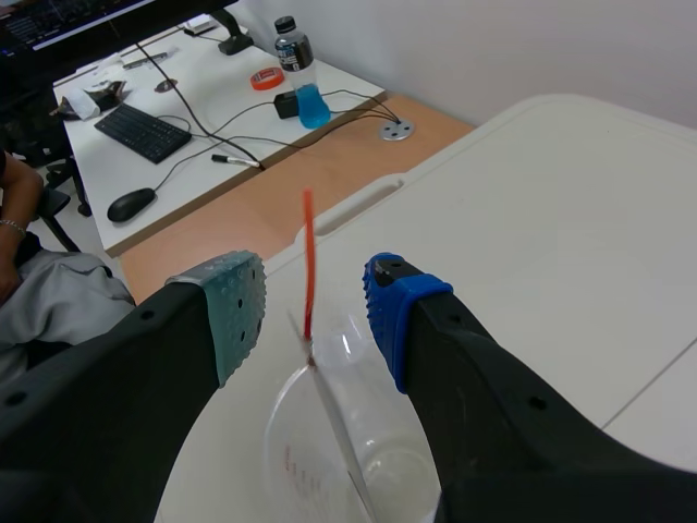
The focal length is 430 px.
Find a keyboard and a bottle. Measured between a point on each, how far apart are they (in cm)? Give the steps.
Keyboard: at (146, 135), depth ≈ 109.4 cm
Bottle: at (294, 49), depth ≈ 83.2 cm
Gap across the image ≈ 43.1 cm
Depth gap = 109.4 − 83.2 = 26.2 cm
Straight-line distance = √(gap across the image² + depth gap²) = √(43.1² + 26.2²) = 50.4 cm
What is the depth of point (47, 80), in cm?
106.4
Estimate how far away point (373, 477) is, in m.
0.246
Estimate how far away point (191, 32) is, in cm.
159.0
